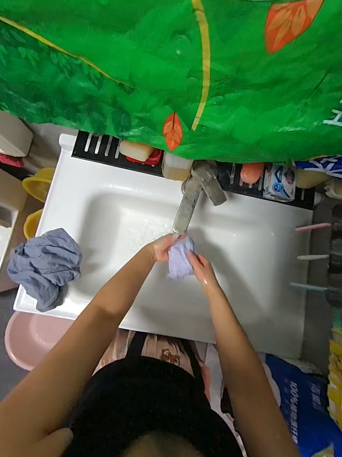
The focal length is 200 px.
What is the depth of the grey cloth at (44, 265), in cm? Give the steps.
Opposite edges: (15, 282), (70, 236)
Actual size ≈ 19.4 cm
Size in pixels = √((70 − 15)² + (282 − 236)²) = 72 px
Distance from the camera = focal length × actual size ÷ size in pixels = 200 × 19.4 ÷ 72 = 53.9 cm
